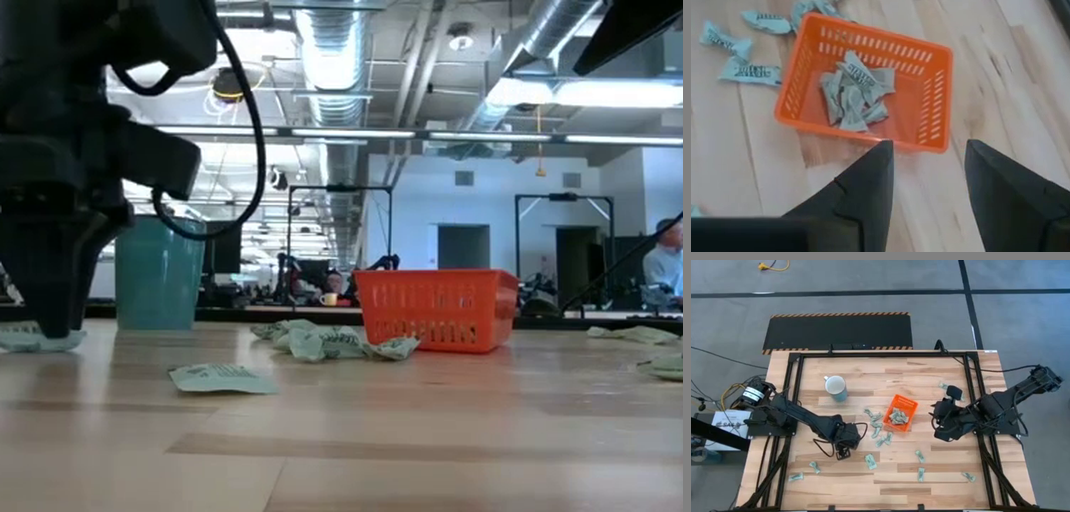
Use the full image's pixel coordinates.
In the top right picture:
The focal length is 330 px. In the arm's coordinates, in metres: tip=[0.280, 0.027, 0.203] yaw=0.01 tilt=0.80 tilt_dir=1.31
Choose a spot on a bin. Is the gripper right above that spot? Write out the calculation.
Bin: at (868, 34)
Spot straight below the gripper: (847, 205)
Error right in the image ≈ 0.005 m
Error up in the image ≈ 0.159 m
Image right, in the arm's axes = (cos(yaw), sin(yaw)) = (cos(0.01), sin(0.01)) = (1.000, 0.010)
Image up, in the arm's axes = (-sin(yaw), cos(yaw)) = (-0.010, 1.000)
Move = error right · image right + error up · image up = 0.005 · (1.000, 0.010) + 0.159 · (-0.010, 1.000) = (0.003, 0.159) m
New position = tip + move = (0.280, 0.027) + (0.003, 0.159) = (0.283, 0.186) m
Distance to move = √(0.003² + 0.159²) = 0.159 m
Lined up (within 0.02 m)? 0.159 ≥ 0.02, so no
